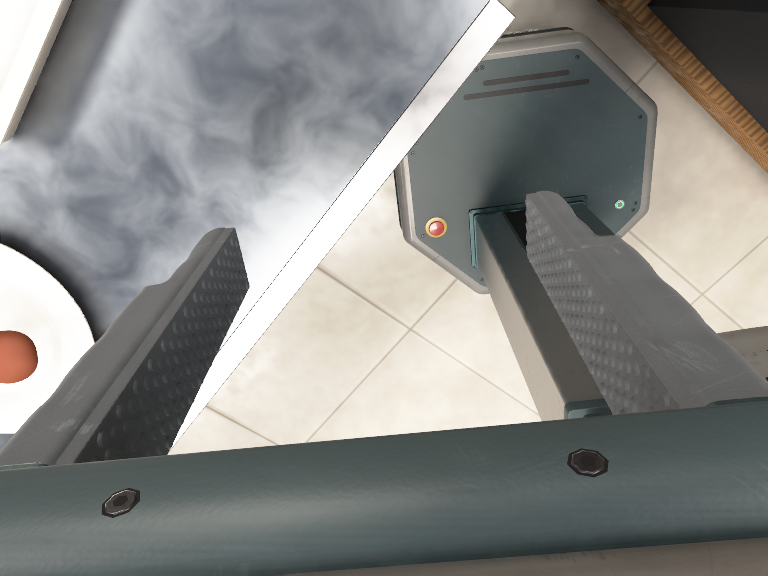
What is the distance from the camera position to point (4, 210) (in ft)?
2.062

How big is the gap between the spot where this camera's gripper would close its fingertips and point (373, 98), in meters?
0.417

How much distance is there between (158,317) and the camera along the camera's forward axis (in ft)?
0.478

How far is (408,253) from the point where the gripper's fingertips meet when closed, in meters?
1.390

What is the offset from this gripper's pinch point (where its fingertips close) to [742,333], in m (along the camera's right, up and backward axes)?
(0.274, -0.051, -0.236)

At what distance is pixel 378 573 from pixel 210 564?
19mm

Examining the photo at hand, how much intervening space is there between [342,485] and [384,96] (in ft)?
1.831

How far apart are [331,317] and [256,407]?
404 mm

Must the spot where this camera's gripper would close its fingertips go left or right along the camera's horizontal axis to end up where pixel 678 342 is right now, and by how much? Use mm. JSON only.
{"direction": "right", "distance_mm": 55}

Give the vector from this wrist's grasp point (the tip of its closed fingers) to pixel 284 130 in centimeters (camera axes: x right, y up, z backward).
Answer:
(-10.2, 14.5, -39.1)

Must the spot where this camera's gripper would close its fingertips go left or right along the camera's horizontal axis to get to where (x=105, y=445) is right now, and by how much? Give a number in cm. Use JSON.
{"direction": "left", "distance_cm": 5.2}

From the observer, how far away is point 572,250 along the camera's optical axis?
0.153 m

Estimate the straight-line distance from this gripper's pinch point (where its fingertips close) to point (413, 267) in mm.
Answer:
1409

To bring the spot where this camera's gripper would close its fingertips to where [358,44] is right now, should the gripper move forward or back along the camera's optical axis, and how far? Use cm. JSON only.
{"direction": "forward", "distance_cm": 35.6}

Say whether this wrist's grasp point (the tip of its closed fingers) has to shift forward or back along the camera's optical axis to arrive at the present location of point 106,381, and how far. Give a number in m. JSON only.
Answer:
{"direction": "back", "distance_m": 0.087}

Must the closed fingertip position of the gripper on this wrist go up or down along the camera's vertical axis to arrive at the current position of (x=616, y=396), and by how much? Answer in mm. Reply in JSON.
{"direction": "down", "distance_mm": 39}

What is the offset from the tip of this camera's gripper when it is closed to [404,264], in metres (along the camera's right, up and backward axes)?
(0.057, 0.048, -1.401)

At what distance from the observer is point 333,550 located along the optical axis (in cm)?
6.4

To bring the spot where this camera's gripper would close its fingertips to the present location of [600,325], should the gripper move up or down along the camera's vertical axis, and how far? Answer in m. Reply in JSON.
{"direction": "down", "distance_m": 0.025}

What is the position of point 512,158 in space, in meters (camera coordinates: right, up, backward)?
(0.269, 0.271, -1.218)
